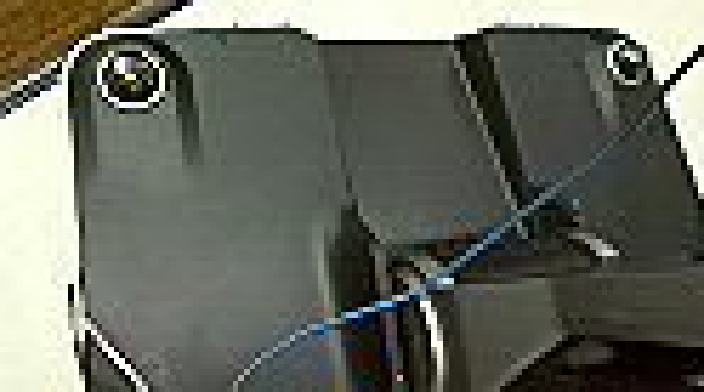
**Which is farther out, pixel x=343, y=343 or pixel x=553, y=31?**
Pixel x=553, y=31.

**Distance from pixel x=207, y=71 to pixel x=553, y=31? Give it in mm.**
403 millimeters.

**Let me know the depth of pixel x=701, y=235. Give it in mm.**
583 millimeters.

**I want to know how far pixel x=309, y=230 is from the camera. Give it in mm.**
433 millimeters.

